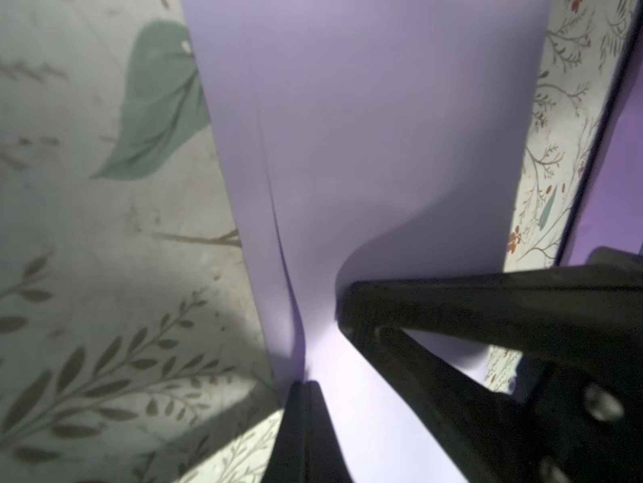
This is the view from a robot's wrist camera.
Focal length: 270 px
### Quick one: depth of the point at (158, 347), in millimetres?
approx. 66 mm

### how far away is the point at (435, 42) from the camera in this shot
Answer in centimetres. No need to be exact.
approx. 9 cm

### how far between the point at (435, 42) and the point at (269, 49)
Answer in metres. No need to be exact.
approx. 0.06 m

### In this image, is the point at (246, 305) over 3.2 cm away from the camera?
yes

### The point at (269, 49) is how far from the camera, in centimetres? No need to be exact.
approx. 6 cm

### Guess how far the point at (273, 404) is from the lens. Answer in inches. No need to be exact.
approx. 4 in

